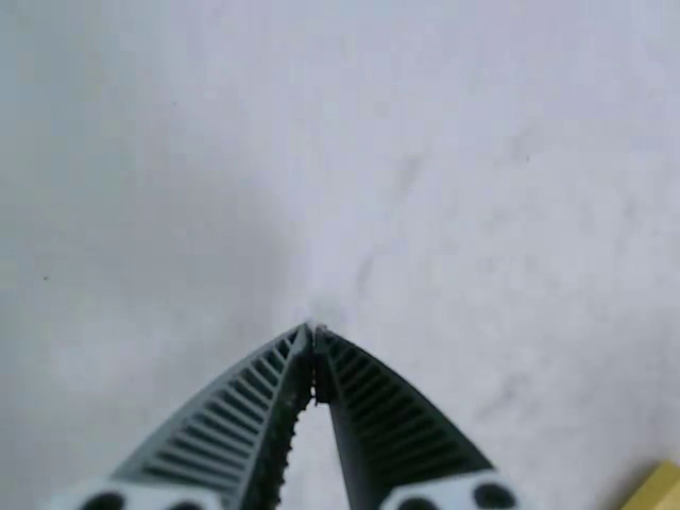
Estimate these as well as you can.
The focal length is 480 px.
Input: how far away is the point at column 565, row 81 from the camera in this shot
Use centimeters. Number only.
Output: 13.8
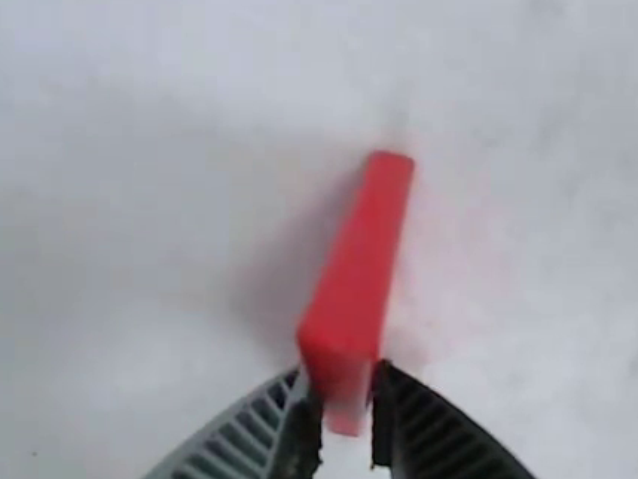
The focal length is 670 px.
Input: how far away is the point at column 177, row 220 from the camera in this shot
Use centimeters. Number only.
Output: 13.5
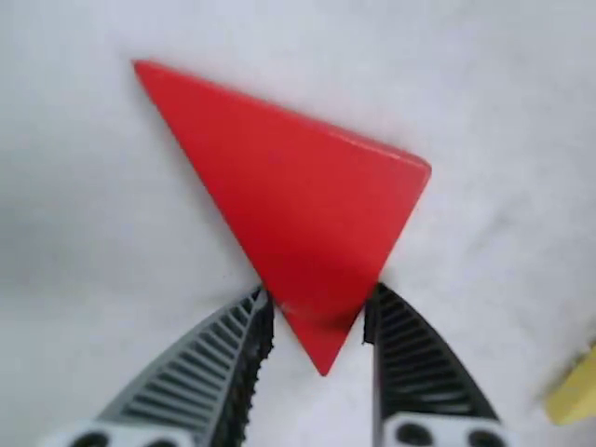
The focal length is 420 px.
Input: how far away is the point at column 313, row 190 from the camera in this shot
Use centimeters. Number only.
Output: 10.6
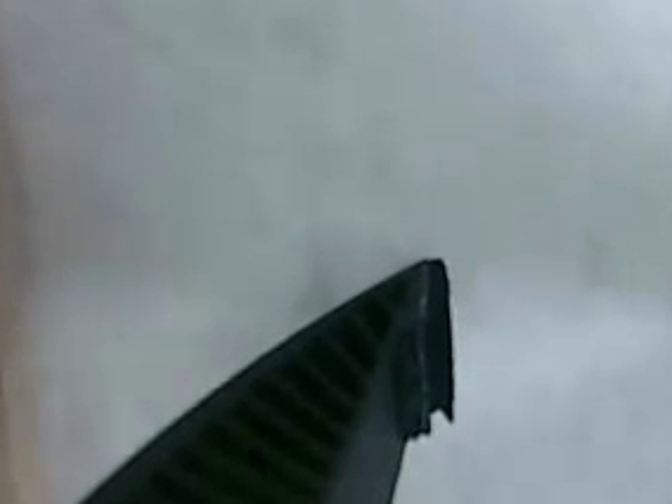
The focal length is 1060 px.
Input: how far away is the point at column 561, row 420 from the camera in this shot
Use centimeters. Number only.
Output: 14.1
